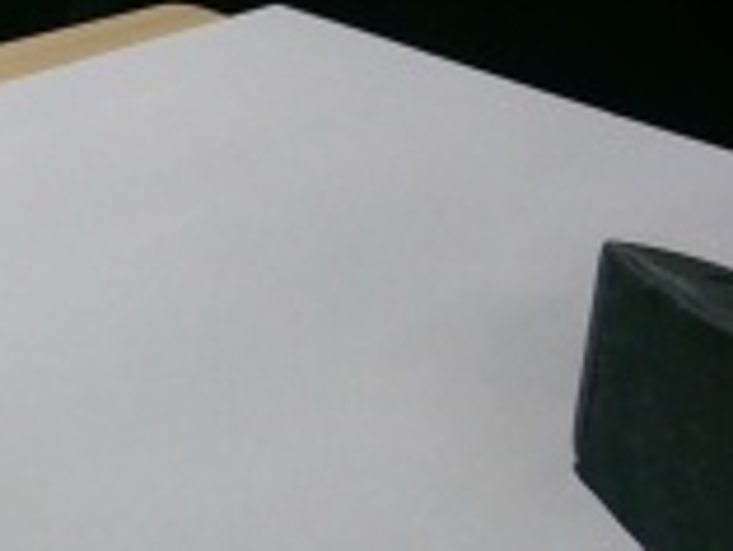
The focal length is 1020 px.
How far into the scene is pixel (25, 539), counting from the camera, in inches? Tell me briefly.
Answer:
Looking through the camera, pixel (25, 539) is about 10.9 in away.
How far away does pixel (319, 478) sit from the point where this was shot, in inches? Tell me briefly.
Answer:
From where the picture was taken, pixel (319, 478) is about 12.7 in away.
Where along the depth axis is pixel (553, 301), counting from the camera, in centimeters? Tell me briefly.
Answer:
The estimated depth of pixel (553, 301) from the camera is 43.9 cm.
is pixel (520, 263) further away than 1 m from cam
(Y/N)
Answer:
N
